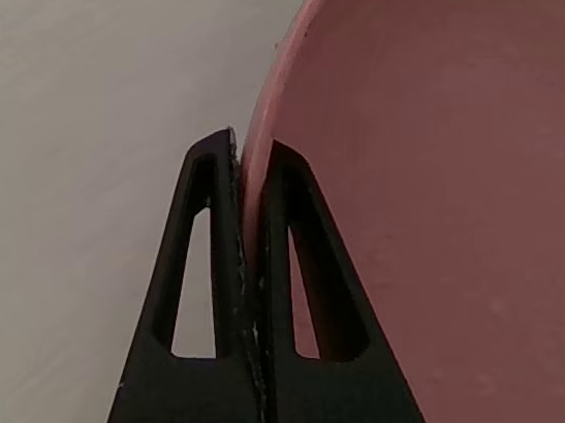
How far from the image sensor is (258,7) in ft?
1.108

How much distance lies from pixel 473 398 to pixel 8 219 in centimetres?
21.1

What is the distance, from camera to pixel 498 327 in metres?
0.203

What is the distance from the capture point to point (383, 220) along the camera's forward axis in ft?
0.583

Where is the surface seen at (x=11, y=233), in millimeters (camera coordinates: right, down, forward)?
(-126, 11, 297)

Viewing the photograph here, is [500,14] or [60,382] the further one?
[60,382]

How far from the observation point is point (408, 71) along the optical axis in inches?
7.13

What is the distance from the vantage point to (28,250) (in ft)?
0.980

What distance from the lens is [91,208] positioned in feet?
1.011

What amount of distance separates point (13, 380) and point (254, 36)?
0.201 m

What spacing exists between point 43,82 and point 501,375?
23.0cm

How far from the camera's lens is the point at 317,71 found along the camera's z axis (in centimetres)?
16.0

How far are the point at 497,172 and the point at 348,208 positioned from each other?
0.057 meters

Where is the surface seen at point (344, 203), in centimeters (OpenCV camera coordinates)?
(1.4, -0.2, 16.9)

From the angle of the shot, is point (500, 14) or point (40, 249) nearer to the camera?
point (500, 14)

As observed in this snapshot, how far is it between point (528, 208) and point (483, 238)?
0.020 metres

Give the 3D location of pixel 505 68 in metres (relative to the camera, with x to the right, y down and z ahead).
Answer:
(0.063, -0.041, 0.203)

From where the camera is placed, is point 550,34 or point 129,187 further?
point 129,187

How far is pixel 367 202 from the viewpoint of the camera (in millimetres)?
174

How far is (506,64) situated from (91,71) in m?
0.192

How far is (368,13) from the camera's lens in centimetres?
16.8
